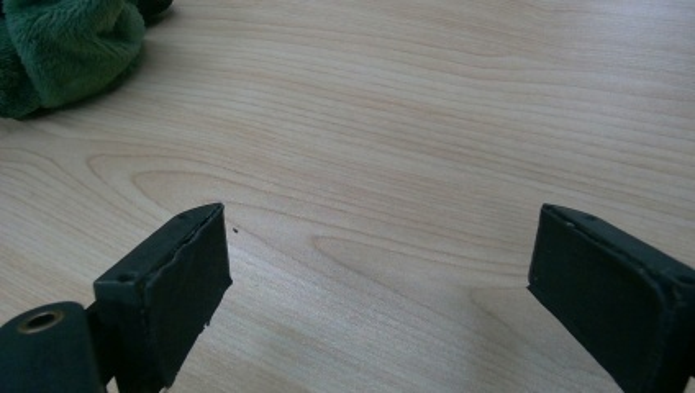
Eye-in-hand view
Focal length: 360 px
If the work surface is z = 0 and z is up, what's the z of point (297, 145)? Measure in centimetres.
Its height is 0.0 cm.
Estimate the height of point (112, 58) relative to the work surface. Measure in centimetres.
Its height is 1.9 cm.
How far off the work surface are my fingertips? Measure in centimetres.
I'd estimate 2.4 cm.
